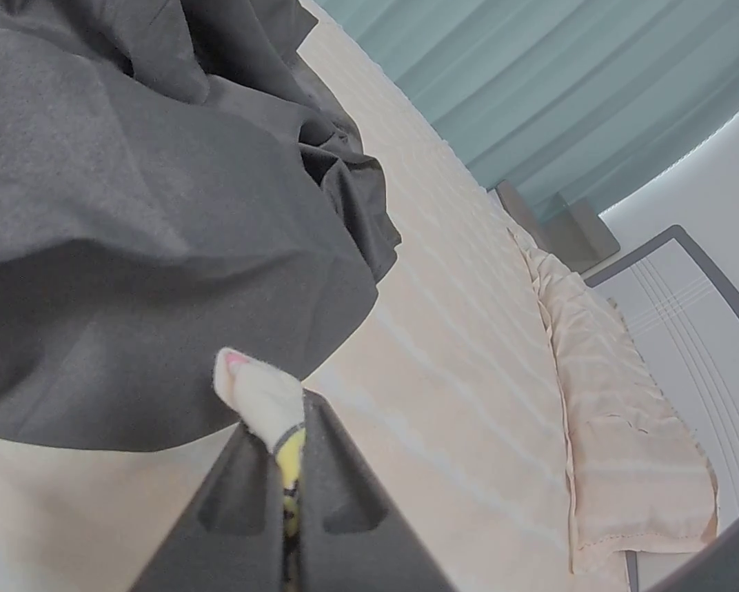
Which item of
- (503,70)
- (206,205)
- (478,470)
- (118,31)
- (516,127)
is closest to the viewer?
(206,205)

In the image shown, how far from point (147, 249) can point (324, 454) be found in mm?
54

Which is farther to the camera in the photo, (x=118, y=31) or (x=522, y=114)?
(x=522, y=114)

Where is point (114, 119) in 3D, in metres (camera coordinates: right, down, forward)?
(-0.054, -0.036, 0.057)

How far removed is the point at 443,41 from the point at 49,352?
1.302 meters

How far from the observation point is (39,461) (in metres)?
0.084

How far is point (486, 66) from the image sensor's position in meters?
1.043

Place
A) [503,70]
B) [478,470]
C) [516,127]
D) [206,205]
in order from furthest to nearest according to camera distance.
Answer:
[516,127] > [503,70] > [478,470] > [206,205]

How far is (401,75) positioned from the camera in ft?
3.586

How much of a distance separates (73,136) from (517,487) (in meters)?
0.414

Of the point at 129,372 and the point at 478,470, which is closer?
the point at 129,372

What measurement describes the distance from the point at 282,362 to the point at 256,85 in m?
0.168

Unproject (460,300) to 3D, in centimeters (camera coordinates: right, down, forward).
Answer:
(10.6, 0.7, 42.4)

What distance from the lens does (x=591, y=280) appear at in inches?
45.67

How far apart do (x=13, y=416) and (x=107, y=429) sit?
2.8 cm

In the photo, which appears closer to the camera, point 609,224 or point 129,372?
point 129,372

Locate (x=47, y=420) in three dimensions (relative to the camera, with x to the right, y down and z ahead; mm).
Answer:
(-88, 42, 77)

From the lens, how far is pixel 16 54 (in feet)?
0.138

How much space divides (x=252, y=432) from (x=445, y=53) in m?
1.289

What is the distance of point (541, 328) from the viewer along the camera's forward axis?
0.661 m

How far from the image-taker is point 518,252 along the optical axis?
0.851 meters

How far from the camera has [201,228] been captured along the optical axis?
62mm

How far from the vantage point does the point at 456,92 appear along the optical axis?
3.659 feet
